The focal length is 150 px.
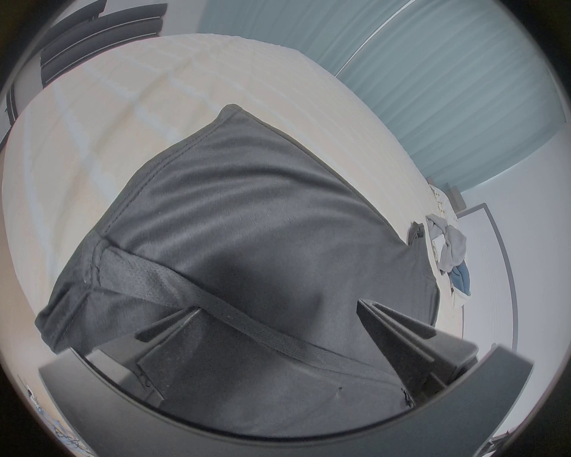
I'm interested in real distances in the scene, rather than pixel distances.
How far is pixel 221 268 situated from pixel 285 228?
66mm

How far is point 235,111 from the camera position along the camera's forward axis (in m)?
0.16

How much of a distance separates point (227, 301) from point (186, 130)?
16.5 cm

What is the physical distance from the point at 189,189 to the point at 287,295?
11.3cm

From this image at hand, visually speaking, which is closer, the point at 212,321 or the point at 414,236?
the point at 212,321

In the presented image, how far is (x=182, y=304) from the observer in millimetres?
81

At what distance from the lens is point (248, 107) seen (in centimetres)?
18.2

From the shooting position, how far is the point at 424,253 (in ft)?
0.95

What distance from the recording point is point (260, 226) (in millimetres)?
128

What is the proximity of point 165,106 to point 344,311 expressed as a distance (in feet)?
0.97

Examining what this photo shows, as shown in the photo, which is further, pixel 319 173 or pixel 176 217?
pixel 319 173

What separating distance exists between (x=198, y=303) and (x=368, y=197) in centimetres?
28.3

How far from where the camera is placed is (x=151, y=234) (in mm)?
86

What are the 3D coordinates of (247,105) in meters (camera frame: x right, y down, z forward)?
(-0.052, -0.176, 0.182)

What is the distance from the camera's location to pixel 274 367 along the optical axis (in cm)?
8.9

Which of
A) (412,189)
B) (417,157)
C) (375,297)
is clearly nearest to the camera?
(375,297)

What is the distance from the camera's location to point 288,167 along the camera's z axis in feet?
0.53

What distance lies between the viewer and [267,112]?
7.76 inches

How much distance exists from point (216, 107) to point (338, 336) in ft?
0.95

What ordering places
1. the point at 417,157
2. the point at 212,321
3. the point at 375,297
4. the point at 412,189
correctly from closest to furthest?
the point at 212,321, the point at 375,297, the point at 412,189, the point at 417,157

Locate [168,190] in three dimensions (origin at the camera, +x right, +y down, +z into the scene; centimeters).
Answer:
(-8.8, -2.9, 9.9)

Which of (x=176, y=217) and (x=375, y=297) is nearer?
(x=176, y=217)

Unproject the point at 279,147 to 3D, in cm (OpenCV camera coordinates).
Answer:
(-0.6, -9.6, 16.9)
